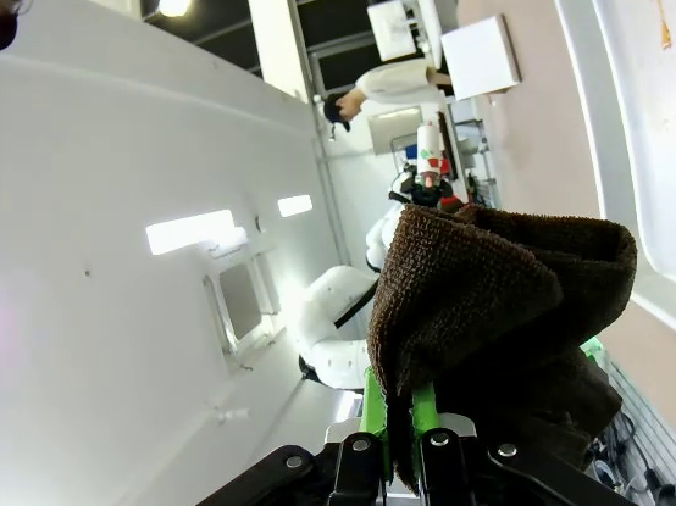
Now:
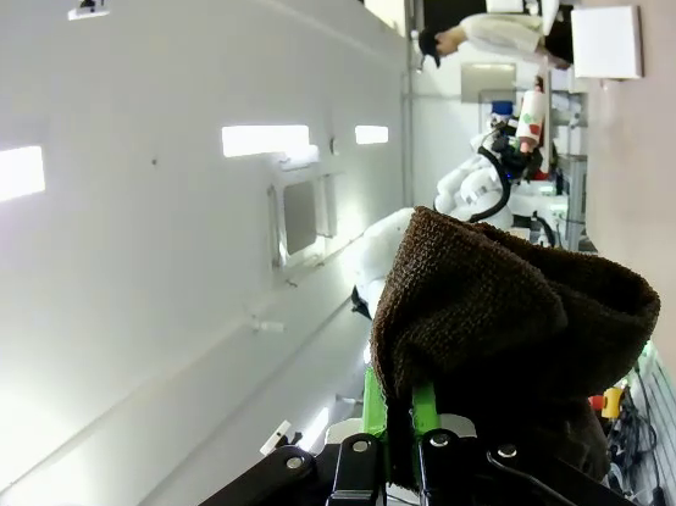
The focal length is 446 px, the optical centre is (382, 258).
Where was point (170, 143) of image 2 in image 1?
[98, 251]
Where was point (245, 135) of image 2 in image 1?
[170, 230]
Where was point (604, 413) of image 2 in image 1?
hidden
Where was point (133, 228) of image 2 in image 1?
[79, 342]
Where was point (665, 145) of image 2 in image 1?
[554, 140]
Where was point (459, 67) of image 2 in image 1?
[366, 122]
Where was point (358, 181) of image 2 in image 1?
[290, 253]
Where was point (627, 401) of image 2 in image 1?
hidden
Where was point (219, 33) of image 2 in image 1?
[126, 133]
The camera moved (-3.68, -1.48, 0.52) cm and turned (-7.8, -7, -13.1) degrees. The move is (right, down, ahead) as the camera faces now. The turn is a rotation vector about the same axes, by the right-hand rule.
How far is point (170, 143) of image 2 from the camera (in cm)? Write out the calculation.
Match in image 1: (98, 251)
Lens distortion: too large to triangulate
Depth by eye ≈ 210.7 cm
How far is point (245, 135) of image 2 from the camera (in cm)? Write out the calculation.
Match in image 1: (170, 230)
Lens distortion: too large to triangulate
Depth by eye ≈ 271.0 cm
